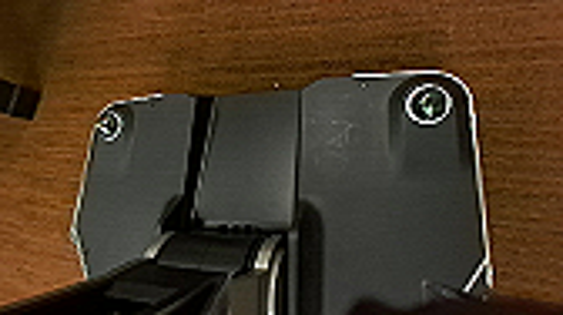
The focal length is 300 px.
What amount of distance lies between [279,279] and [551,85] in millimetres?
659

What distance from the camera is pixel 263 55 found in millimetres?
801

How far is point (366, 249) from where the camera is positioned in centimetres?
39.5

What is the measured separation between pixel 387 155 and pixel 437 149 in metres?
0.063

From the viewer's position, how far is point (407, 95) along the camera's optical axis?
417 mm

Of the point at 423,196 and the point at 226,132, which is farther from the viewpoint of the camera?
the point at 226,132

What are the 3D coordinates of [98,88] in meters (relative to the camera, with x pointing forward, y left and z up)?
(0.958, 0.574, 0.217)

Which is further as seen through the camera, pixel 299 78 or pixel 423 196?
pixel 299 78

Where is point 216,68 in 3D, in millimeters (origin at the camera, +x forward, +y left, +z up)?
(838, 178, 246)

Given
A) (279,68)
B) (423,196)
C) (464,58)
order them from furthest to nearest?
(279,68) → (464,58) → (423,196)

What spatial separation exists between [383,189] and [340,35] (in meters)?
0.485

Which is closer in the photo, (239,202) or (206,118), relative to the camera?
(239,202)

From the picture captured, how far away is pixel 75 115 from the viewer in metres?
0.980

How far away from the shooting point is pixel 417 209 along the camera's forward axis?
0.390m

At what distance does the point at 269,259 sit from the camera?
0.353 m

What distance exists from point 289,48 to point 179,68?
0.330m

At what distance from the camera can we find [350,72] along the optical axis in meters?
0.725

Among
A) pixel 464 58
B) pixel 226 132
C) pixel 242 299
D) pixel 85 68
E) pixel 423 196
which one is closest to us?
pixel 242 299

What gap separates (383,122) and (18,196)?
121.8cm

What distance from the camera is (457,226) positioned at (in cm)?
37.5

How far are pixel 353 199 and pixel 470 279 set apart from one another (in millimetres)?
163

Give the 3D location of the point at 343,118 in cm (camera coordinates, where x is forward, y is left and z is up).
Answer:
(44.0, -9.1, 5.6)

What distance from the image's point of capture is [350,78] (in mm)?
450
